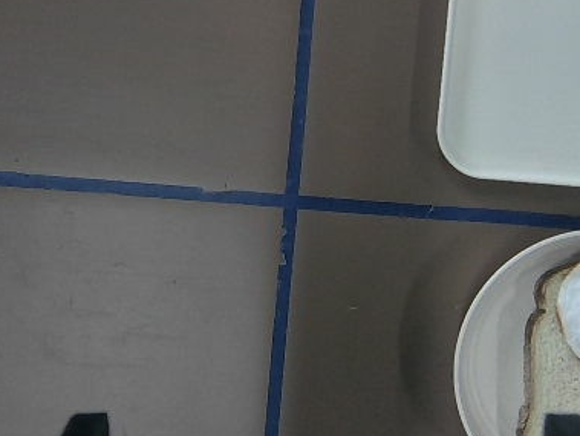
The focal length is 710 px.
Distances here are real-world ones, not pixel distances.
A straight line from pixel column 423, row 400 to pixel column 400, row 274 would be 9.3 centimeters long.
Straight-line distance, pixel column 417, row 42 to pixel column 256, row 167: 14.5 centimeters.
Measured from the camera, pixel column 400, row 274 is 51.5 centimeters away.
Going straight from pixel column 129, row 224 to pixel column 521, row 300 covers 28.4 centimeters.
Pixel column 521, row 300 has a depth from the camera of 51.3 centimeters.
